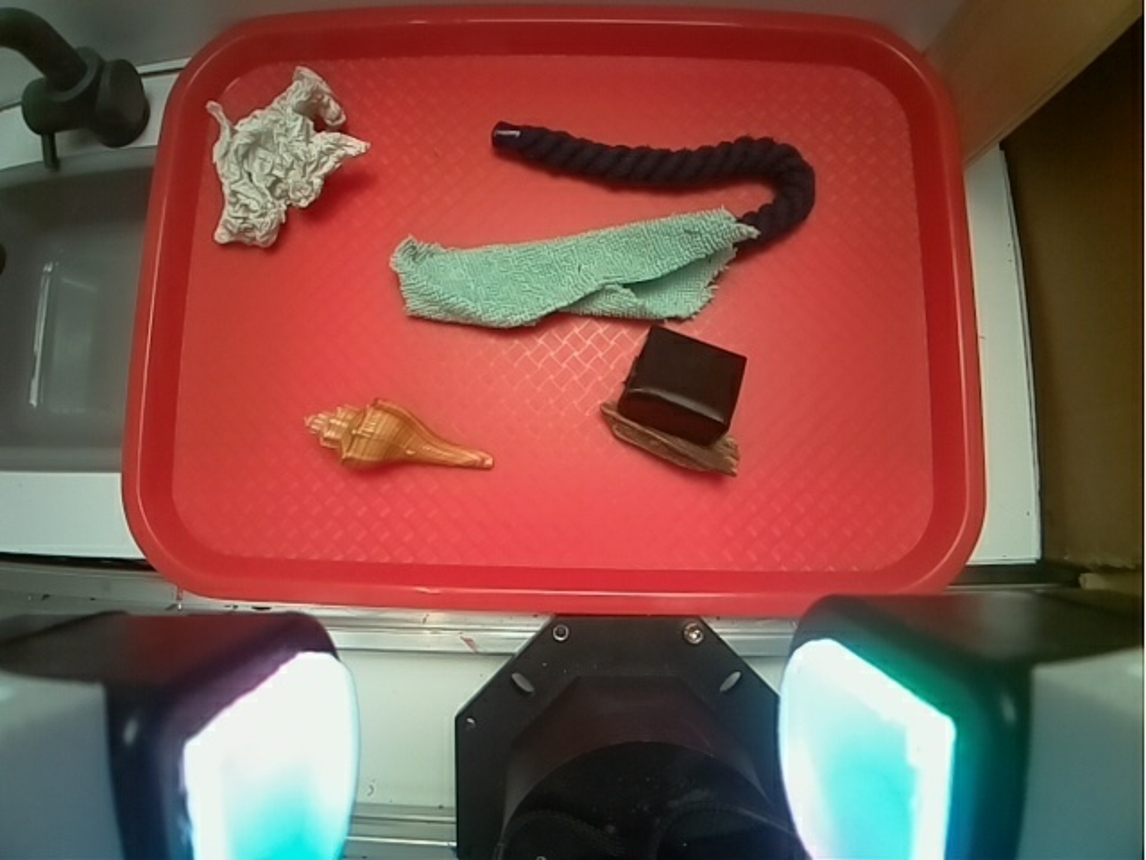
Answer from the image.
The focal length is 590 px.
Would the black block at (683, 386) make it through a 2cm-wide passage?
No
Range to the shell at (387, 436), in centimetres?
27.2cm
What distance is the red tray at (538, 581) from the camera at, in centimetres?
27.7cm
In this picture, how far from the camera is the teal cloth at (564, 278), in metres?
0.283m
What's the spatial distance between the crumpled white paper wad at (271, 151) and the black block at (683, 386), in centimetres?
22.8cm
